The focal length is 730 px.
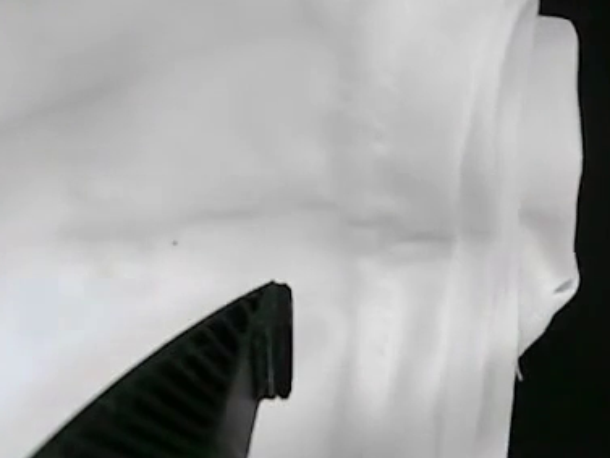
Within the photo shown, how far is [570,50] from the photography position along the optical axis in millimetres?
147

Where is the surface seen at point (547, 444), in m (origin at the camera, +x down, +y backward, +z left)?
(0.050, -0.173, -0.056)

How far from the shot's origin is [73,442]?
93mm

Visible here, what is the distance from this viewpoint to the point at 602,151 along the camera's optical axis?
0.15 metres

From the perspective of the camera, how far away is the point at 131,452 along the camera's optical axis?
0.09 metres

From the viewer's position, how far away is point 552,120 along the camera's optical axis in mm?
149

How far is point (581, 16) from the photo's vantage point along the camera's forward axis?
0.15 m

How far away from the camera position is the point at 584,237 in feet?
0.52

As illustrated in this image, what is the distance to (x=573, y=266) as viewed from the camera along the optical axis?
0.16 m

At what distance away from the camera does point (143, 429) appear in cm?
9.6

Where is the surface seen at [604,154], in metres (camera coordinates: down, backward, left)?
(-0.016, -0.153, -0.062)

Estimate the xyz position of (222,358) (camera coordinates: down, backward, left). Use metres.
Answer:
(0.019, -0.109, 0.012)
